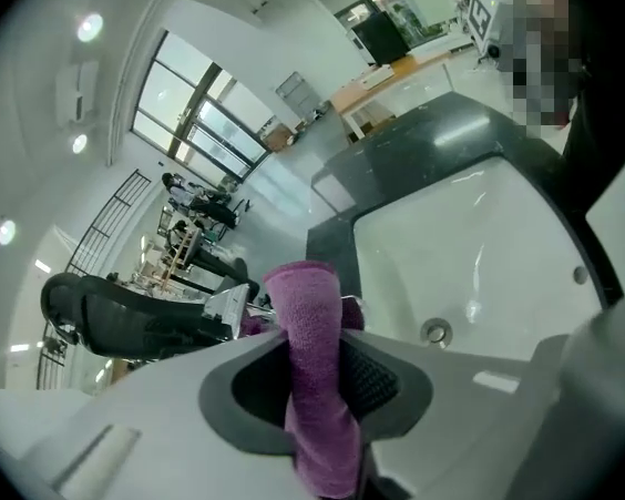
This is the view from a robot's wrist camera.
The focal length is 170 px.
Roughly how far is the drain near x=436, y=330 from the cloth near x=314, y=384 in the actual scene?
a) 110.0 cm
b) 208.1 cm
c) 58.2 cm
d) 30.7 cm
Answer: d) 30.7 cm
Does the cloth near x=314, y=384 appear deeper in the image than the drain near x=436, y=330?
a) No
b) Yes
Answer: a) No
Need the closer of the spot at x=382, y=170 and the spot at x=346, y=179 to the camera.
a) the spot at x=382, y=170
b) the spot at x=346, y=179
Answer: a) the spot at x=382, y=170
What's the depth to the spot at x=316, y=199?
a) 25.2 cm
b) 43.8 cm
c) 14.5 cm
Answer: b) 43.8 cm
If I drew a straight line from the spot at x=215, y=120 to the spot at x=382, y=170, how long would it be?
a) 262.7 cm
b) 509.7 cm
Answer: b) 509.7 cm
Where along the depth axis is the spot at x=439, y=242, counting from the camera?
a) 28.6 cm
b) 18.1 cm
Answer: a) 28.6 cm
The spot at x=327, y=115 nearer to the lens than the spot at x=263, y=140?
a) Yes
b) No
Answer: a) Yes
